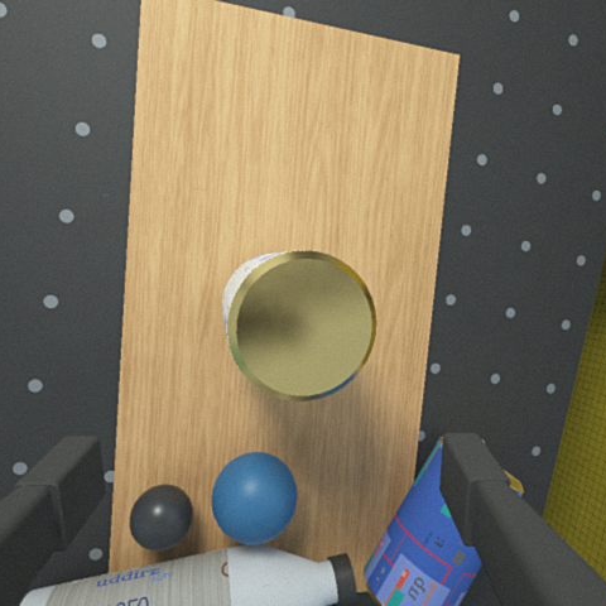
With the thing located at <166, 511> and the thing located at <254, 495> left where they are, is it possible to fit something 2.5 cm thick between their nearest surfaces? No
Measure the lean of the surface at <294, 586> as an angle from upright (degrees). 40
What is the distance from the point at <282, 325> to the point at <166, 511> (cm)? 15.9
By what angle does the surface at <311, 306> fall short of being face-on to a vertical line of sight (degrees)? 0
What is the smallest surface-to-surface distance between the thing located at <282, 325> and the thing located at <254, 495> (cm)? 6.1
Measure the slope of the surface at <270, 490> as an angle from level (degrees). 37
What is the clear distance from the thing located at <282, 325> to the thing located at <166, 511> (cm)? 10.0
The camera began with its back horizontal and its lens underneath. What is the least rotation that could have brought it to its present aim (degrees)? 13
